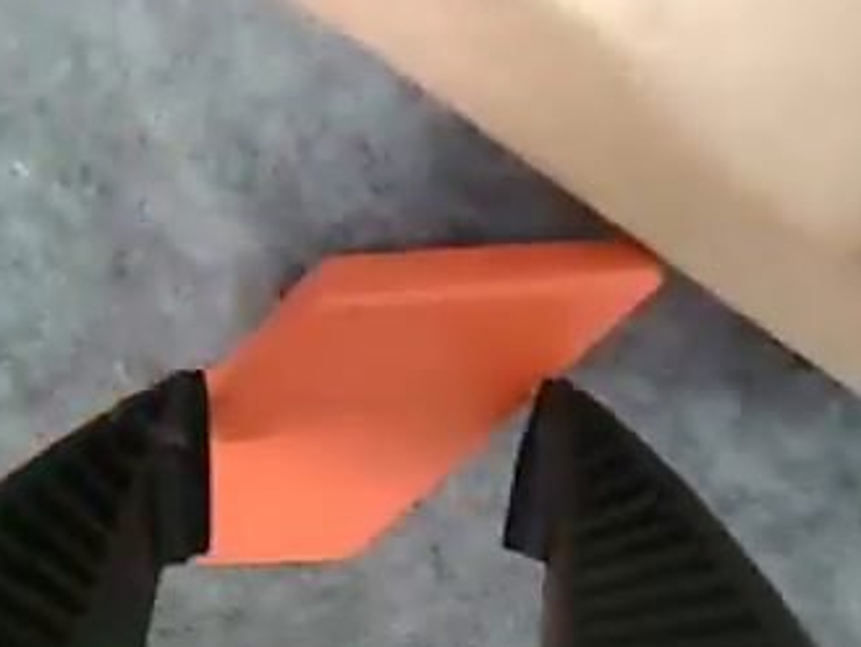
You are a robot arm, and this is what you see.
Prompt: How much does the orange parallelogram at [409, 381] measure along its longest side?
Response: roughly 0.048 meters

